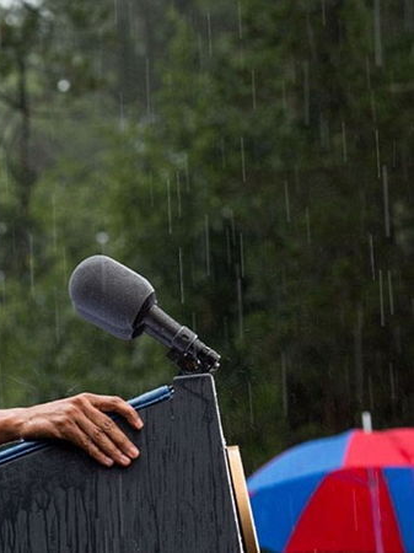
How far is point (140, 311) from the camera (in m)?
4.141
